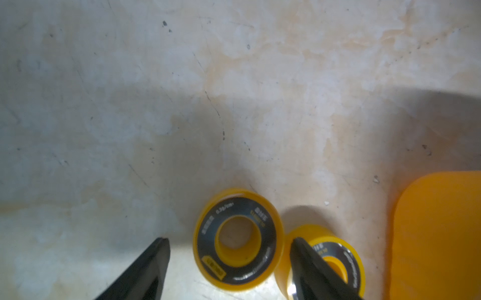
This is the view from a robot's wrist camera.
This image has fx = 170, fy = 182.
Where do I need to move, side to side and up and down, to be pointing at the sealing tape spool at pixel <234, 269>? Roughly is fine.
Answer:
Right 0 cm / down 2 cm.
